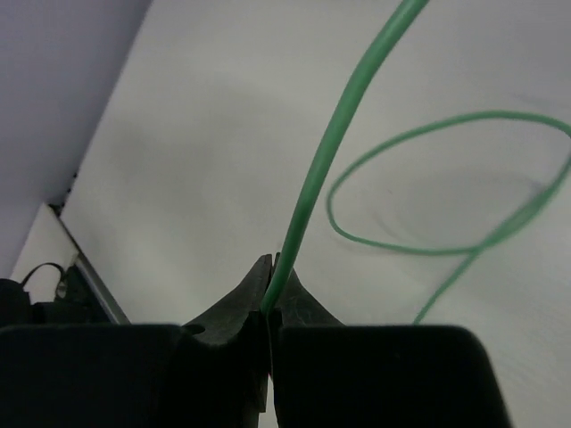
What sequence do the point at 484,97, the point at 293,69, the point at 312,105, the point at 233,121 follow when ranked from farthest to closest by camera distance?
1. the point at 233,121
2. the point at 293,69
3. the point at 312,105
4. the point at 484,97

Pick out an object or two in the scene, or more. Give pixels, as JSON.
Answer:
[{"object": "green cable", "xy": [325, 159]}]

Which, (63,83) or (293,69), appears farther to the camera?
(63,83)

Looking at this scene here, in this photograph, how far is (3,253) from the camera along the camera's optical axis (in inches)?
24.92

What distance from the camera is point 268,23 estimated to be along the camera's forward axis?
377 mm

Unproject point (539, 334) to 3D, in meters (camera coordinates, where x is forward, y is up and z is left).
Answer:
(0.196, -0.066, -0.142)

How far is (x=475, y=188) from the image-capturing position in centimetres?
22.9

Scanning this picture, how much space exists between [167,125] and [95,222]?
0.620ft

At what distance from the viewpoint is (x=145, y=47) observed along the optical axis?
0.525 m

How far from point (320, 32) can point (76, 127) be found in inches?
19.44

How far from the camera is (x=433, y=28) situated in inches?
10.52

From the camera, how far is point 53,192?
0.639m

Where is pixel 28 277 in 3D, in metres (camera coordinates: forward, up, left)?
(0.604, -0.106, 0.450)

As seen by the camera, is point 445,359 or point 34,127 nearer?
point 445,359

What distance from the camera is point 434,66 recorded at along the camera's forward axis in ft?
0.858

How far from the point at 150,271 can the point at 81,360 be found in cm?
41.3

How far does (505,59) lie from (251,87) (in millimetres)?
234

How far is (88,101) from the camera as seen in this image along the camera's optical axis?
0.611 meters
